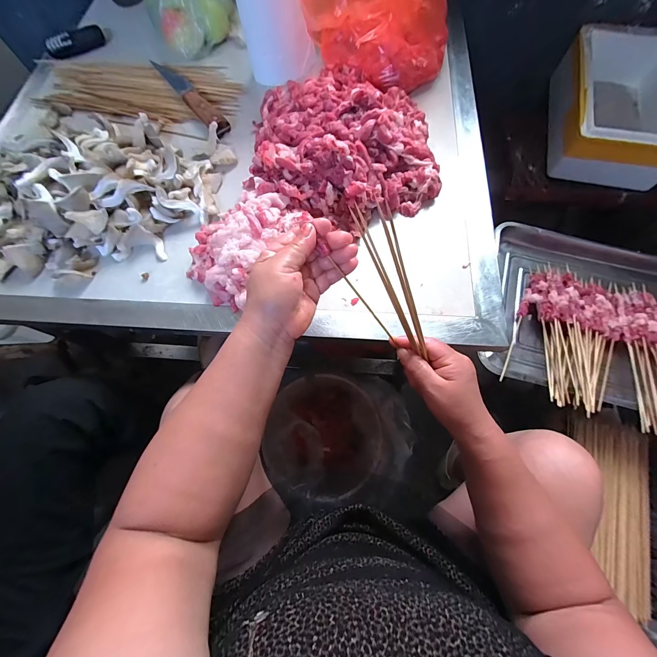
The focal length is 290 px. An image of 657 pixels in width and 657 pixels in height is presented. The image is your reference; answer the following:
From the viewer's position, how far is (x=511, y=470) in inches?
12.03

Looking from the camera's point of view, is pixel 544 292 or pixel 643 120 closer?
pixel 544 292

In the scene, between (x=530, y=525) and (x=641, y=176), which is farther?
(x=641, y=176)

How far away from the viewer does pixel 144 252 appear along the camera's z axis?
1.426 feet

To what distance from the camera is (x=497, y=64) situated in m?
0.729

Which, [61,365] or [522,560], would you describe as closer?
[522,560]

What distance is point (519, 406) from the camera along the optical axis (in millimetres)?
594

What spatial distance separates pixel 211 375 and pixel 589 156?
90.7 centimetres

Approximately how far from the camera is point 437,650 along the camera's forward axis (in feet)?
0.662

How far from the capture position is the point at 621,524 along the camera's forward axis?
508 millimetres

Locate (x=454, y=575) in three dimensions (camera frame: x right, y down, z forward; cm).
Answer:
(14.9, 29.2, 34.6)

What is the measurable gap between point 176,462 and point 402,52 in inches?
25.77

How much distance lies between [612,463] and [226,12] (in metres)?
1.124

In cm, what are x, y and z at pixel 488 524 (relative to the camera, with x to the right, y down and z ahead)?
(17.3, 21.2, 31.8)

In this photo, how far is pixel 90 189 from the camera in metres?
0.395

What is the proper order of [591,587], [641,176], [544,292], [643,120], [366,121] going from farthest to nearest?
[643,120] > [641,176] > [544,292] > [366,121] > [591,587]

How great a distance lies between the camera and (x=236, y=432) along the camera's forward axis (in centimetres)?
26.2

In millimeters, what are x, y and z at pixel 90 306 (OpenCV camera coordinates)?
(-330, -30, 405)

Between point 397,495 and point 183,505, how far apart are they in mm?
455

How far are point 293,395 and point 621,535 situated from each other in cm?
62.4

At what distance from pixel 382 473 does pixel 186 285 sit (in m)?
0.470

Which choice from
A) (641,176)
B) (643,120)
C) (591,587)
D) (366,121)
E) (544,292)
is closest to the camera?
(591,587)

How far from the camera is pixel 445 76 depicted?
1.723ft
